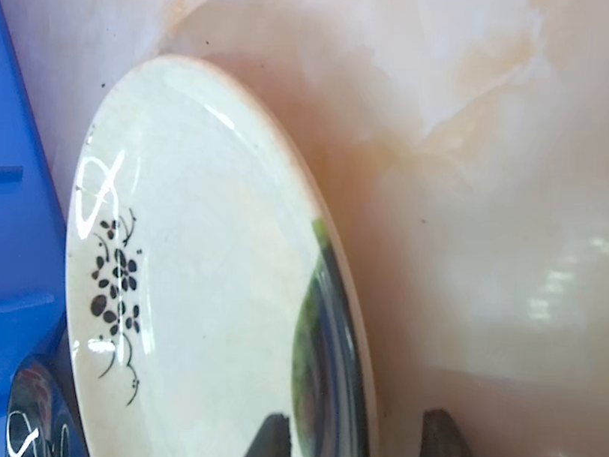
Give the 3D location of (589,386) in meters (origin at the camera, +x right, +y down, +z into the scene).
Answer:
(0.045, 0.023, 0.079)

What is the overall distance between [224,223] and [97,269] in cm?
7.6

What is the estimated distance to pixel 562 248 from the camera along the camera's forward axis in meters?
0.079

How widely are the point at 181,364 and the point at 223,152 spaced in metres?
0.069

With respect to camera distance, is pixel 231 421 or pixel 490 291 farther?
pixel 231 421

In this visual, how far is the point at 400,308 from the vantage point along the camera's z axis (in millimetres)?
106

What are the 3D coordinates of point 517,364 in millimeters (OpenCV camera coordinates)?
(37, 22, 88)

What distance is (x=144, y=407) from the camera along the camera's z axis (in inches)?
7.48

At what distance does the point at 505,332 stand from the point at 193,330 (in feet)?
0.336

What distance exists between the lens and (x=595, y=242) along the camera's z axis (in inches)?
2.94

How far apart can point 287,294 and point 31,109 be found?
227mm

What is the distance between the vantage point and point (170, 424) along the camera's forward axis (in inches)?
7.08

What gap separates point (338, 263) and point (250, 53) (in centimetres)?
6.9

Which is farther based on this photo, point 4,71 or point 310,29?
point 4,71

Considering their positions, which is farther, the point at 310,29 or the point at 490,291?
the point at 310,29

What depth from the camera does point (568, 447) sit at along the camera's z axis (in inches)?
3.28

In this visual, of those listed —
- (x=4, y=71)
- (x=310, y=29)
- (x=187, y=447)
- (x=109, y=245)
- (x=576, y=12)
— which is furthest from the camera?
(x=4, y=71)

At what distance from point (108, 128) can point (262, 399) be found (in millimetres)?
91

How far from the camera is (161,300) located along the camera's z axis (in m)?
0.177

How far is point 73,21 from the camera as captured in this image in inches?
9.04

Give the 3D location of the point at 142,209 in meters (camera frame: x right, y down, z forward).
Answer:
(-0.054, -0.007, 0.178)

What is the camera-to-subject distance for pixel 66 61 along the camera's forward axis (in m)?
0.239

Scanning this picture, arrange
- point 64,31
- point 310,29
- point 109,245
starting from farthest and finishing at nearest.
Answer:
point 64,31 → point 109,245 → point 310,29
